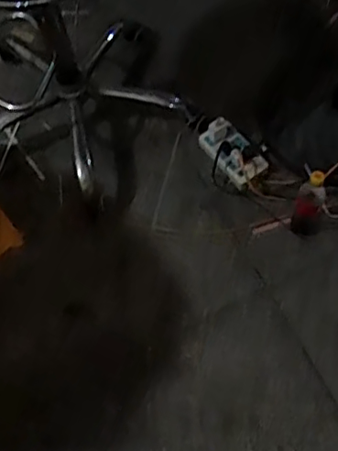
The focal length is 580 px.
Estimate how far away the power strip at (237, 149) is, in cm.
152.8
